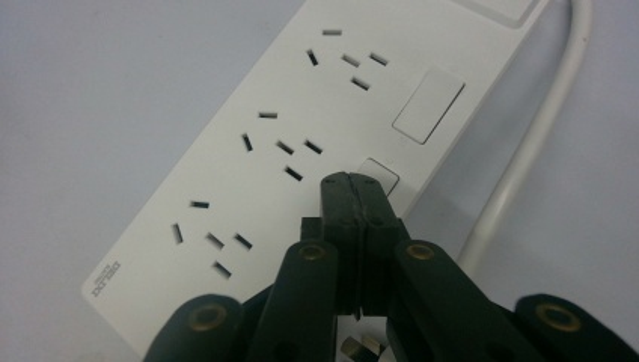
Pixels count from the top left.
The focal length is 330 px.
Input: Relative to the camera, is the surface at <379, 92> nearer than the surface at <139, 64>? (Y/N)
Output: Y
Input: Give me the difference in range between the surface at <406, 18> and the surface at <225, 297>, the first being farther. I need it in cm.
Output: Looks like 7.2 centimeters.
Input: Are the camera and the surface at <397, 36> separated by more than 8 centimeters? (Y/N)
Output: Y
